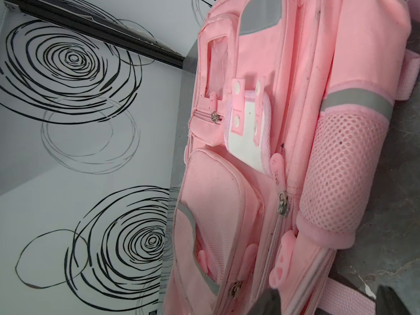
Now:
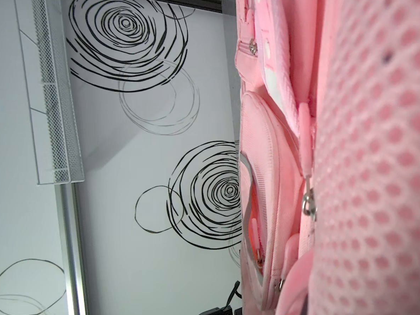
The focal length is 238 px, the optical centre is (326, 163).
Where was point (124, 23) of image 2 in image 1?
[72, 58]
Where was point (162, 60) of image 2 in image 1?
[106, 99]
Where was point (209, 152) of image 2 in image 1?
[137, 197]
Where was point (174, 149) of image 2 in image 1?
[95, 189]
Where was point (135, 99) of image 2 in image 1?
[60, 131]
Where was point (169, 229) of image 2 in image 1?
[61, 283]
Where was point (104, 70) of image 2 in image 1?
[32, 97]
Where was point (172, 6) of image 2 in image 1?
[131, 53]
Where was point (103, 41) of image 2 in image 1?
[41, 69]
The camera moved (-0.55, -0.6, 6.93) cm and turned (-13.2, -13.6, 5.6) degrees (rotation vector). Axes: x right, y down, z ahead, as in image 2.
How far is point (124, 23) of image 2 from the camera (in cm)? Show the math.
Match in image 1: (72, 58)
Lens distortion: small, but non-square pixels can throw off triangulation
Depth by eye ≈ 64.4 cm
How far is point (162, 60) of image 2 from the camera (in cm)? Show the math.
Match in image 1: (106, 99)
Lens distortion: small, but non-square pixels can throw off triangulation
Depth by eye ≈ 68.3 cm
